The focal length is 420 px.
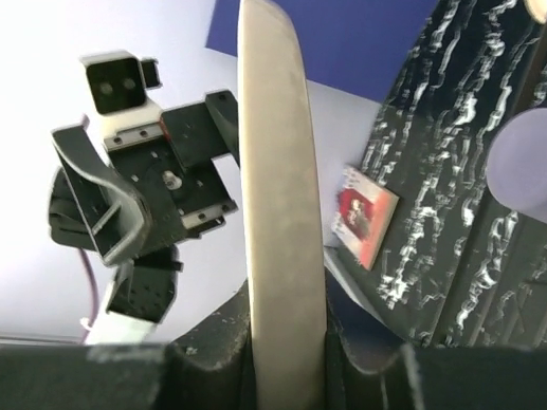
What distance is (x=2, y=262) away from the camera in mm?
738

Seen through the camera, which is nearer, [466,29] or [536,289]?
[536,289]

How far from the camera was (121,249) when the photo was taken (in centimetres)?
25.6

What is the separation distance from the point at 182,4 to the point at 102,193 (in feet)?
1.520

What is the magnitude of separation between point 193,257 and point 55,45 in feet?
1.358

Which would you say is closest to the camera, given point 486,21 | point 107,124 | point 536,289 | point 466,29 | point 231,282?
point 107,124

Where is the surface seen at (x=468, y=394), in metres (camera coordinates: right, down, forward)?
(0.015, 0.015, 0.030)

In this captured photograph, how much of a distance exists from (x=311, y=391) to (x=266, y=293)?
0.020 meters

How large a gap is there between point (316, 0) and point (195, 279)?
54.4 cm

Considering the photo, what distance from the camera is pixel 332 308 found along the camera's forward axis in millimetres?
98

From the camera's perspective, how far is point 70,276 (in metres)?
0.772

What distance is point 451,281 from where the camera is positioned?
0.481m

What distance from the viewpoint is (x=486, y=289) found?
16.79 inches

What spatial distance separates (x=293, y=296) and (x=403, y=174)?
22.75 inches

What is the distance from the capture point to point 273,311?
0.256 feet

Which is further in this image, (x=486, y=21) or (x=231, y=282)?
(x=231, y=282)

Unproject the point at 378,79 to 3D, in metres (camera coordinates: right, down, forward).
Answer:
(0.178, -0.212, 0.698)

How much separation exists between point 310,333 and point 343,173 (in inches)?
28.96

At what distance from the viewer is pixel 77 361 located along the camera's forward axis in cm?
3.4

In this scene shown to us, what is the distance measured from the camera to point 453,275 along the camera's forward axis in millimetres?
478

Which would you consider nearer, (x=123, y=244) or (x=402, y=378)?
(x=402, y=378)

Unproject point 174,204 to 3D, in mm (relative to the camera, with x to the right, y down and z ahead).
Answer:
(-72, 0, 308)

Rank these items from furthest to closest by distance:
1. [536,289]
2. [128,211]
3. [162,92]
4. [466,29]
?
[162,92], [466,29], [536,289], [128,211]
